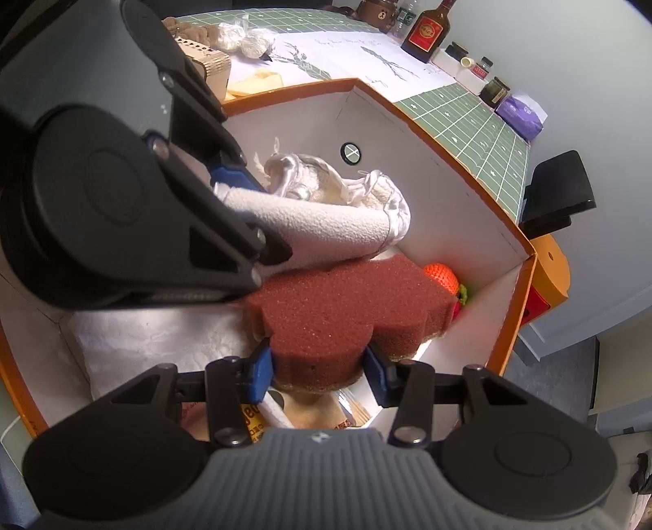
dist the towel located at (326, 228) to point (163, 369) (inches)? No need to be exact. 4
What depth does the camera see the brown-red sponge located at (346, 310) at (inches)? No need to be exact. 6
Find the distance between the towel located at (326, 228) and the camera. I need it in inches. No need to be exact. 6
